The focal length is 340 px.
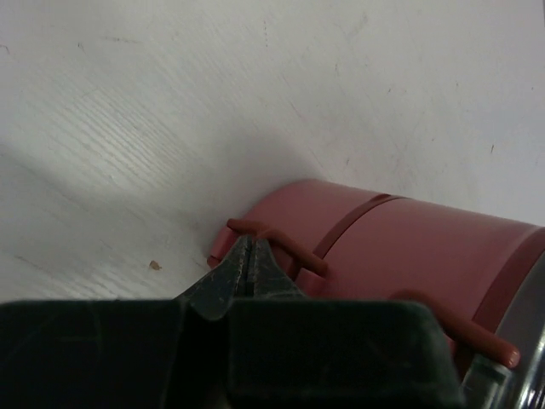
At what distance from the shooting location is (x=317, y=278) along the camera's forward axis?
13.4 cm

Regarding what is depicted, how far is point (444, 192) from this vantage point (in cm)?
34.8

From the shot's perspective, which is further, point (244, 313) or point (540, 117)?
point (540, 117)

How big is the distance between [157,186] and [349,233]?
9.6 centimetres

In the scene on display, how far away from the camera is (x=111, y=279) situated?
0.163 m

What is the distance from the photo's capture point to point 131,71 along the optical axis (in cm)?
14.9

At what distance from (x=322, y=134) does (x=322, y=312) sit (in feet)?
0.674

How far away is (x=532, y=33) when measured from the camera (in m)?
0.395

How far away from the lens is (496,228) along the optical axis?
0.116 meters

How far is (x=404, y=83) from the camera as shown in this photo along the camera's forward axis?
0.882 feet

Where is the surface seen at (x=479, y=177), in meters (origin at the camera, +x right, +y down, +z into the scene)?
(0.252, -0.036, 0.392)

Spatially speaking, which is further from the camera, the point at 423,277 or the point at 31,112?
the point at 31,112

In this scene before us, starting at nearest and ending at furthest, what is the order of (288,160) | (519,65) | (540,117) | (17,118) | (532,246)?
1. (532,246)
2. (17,118)
3. (288,160)
4. (519,65)
5. (540,117)

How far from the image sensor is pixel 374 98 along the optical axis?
0.823 feet

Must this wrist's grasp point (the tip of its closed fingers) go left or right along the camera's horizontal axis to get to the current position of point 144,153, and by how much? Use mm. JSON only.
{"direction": "left", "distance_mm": 53}

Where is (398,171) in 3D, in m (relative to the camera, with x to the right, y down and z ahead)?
(0.115, -0.031, 0.290)

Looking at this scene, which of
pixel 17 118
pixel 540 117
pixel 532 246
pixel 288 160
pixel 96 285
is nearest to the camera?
pixel 532 246

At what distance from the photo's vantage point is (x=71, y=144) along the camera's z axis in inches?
5.57

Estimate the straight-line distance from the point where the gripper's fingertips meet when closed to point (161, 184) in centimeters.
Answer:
5.8

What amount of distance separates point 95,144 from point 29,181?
30mm

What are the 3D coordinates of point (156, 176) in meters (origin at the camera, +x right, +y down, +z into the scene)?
(-0.055, -0.015, 0.166)

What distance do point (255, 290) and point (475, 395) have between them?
66mm

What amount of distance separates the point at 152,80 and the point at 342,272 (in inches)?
4.76

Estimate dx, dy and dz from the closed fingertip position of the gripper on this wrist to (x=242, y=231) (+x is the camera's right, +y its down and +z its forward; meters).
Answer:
(-0.008, -0.004, 0.031)

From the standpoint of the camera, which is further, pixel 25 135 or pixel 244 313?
pixel 25 135

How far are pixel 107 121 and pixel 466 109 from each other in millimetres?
341

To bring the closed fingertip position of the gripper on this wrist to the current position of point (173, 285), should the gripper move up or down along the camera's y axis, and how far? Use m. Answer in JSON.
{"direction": "down", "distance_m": 0.026}
